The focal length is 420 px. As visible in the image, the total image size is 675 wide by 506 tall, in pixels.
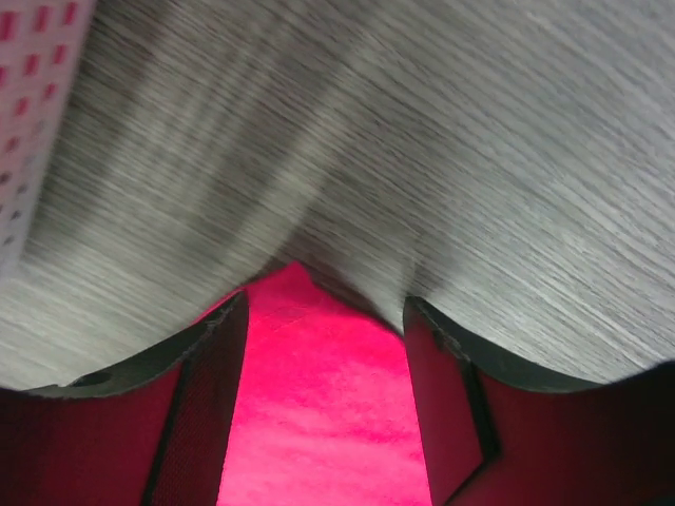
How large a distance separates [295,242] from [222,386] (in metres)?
0.057

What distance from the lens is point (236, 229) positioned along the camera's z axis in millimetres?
148

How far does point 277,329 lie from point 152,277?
0.053 metres

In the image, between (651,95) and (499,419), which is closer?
(499,419)

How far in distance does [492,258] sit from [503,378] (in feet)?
0.253

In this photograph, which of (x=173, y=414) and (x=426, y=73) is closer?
(x=173, y=414)

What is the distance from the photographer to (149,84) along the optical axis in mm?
128

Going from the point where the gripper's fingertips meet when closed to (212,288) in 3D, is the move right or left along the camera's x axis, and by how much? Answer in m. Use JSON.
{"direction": "left", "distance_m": 0.045}

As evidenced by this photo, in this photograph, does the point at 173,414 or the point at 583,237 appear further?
the point at 583,237

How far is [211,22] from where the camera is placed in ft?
0.391

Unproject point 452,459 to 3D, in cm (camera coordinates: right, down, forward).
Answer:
(2.5, 4.5, 9.0)

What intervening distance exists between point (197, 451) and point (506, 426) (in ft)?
0.211

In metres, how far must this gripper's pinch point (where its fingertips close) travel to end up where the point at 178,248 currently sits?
0.060

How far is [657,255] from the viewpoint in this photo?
0.455 feet

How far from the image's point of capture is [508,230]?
13.9 centimetres

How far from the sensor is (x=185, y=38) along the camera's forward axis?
12.2 cm

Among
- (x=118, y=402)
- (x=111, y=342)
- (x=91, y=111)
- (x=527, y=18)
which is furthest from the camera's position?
(x=111, y=342)

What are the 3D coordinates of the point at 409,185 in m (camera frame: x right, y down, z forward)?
(0.023, -0.023, 0.135)

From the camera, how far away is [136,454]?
6.2 centimetres

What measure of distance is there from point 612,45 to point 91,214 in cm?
17.6

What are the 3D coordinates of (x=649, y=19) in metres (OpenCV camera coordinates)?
(0.084, -0.063, 0.110)

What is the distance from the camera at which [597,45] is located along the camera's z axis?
0.374 ft

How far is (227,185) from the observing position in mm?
141

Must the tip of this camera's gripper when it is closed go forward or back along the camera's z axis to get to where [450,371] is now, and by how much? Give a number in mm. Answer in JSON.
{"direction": "back", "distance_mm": 59}

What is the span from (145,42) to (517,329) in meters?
0.159

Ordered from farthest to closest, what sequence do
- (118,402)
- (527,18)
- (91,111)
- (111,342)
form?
(111,342)
(91,111)
(527,18)
(118,402)

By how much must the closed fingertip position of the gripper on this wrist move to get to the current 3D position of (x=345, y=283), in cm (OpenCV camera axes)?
(0.6, -0.8, 0.4)
